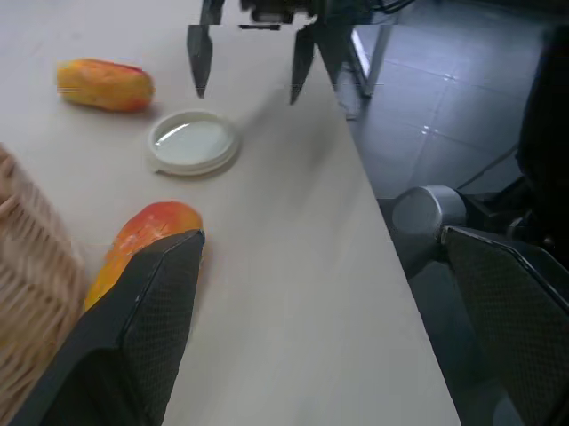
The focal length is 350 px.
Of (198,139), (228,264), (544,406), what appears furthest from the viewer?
(198,139)

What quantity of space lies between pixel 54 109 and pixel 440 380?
0.44 meters

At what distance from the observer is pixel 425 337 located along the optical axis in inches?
9.22

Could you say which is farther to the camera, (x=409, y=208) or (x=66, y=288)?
(x=409, y=208)

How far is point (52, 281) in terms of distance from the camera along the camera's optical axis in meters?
0.19

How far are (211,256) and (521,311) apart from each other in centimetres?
22.6

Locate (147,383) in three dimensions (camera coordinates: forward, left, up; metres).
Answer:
(0.063, 0.025, -0.031)

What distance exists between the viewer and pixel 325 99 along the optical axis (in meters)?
0.40

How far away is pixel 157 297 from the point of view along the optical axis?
0.07 metres

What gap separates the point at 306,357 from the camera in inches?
8.83

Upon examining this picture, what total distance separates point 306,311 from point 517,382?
180 millimetres

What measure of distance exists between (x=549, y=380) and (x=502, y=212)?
39.3 centimetres

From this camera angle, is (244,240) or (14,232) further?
(244,240)

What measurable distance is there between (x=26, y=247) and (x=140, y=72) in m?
0.24

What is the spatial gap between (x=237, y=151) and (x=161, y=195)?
0.09 metres

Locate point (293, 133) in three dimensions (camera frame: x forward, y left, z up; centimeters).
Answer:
(36.2, -1.0, 8.4)

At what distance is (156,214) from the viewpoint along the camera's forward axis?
9.25 inches

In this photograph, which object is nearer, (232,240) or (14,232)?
(14,232)

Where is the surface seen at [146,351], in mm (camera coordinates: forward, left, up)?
(63, 25, -25)

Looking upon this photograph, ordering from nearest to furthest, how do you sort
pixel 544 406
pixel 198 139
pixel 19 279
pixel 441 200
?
pixel 544 406 → pixel 19 279 → pixel 198 139 → pixel 441 200

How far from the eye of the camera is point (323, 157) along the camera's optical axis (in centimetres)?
34.2

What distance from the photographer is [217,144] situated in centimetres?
34.8

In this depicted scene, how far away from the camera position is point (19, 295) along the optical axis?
171 millimetres
